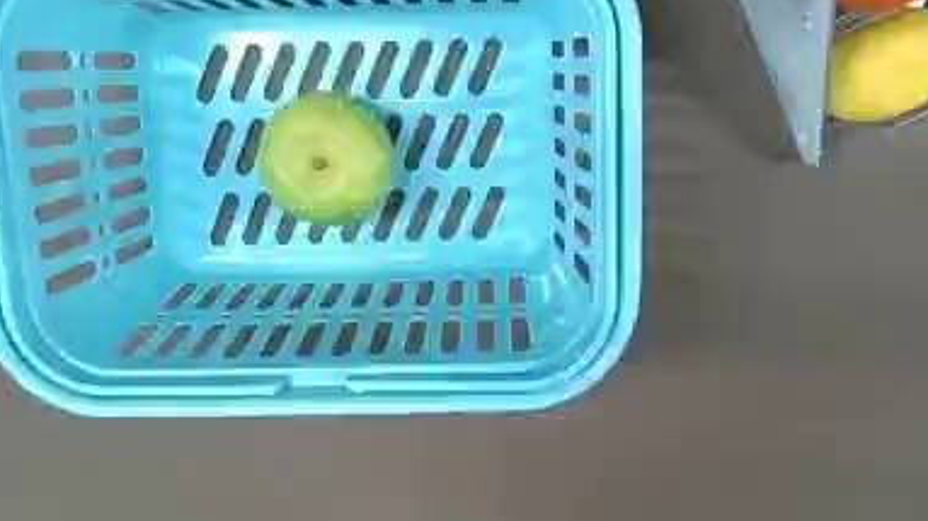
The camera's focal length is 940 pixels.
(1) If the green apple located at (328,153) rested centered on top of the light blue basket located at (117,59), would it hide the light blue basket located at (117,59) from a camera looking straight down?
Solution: No.
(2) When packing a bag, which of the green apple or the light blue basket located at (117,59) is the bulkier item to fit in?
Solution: The light blue basket.
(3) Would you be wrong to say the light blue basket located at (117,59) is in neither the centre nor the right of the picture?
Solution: No.
